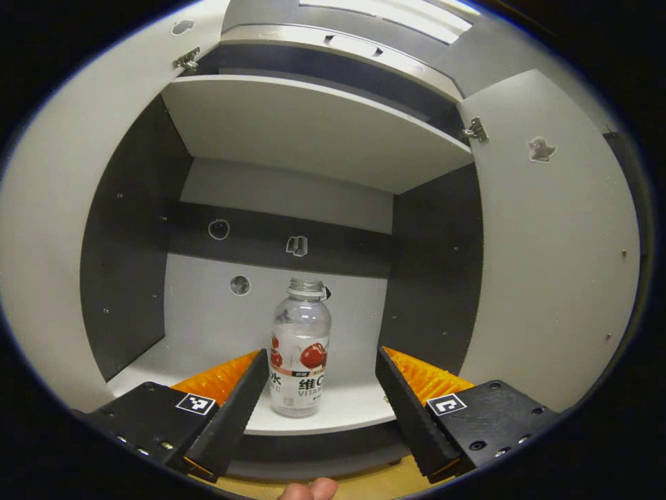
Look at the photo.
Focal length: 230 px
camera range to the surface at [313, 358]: 195 millimetres
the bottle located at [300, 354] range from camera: 190 millimetres
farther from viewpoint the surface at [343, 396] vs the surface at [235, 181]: The surface at [235, 181]
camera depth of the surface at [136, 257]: 223 millimetres
